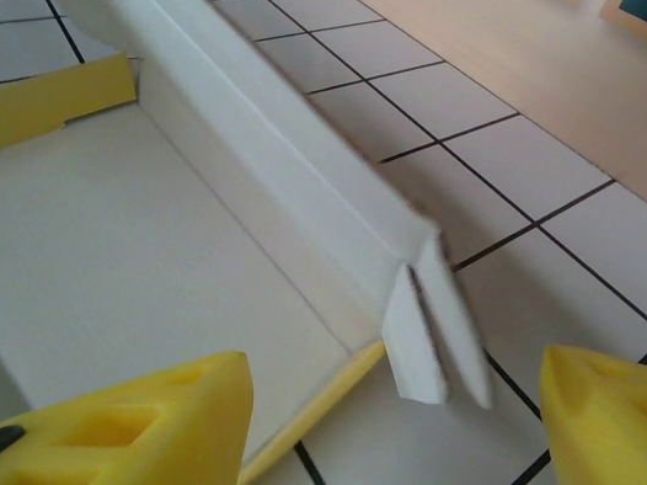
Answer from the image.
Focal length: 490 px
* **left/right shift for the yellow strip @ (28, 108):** 23 cm left.
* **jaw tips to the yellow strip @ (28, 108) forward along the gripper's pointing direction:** 23 cm.
